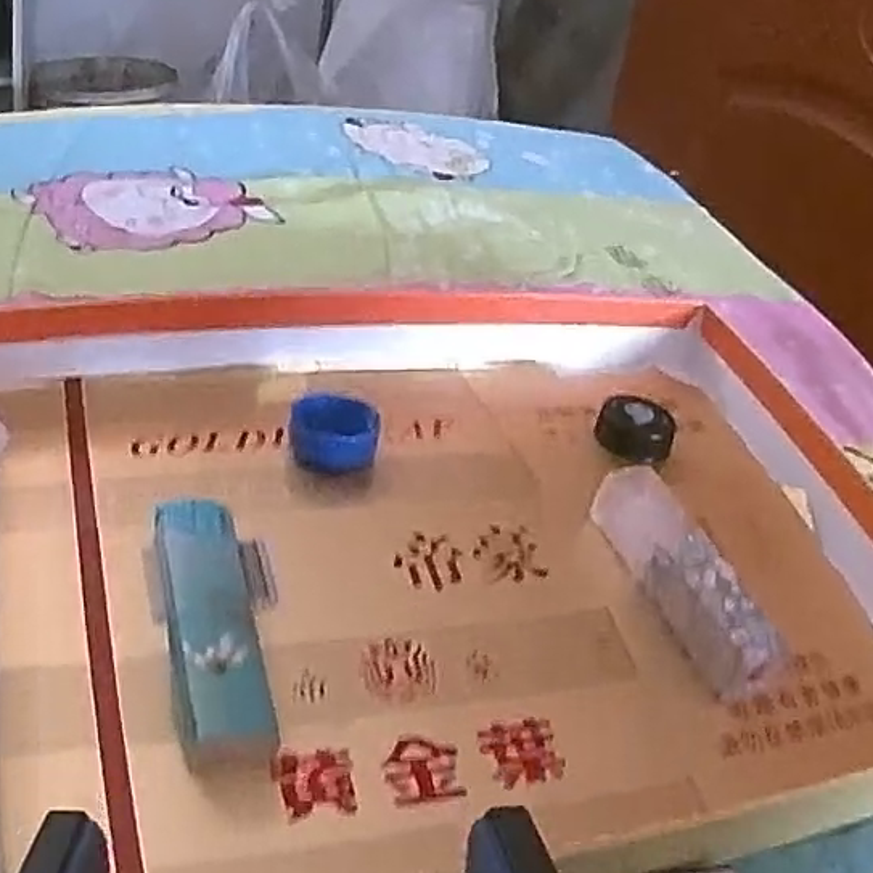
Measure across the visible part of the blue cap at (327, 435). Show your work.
True span ≈ 3.1 cm
Opposite edges: (285, 430), (381, 442)
Apparent span = sqrt((381 - 285)^2 + (442 - 430)^2) = 97 px
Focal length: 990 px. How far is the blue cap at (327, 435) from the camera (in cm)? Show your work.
Distance = focal length * true span / apparent span = 990 * 3.1 / 97 = 31.6 cm
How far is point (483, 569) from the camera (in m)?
0.294
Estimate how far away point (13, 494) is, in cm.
29.9
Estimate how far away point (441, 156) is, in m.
0.576
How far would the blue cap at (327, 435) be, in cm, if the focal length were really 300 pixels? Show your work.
Distance = focal length * true span / apparent span = 300 * 3.1 / 97 = 9.6 cm
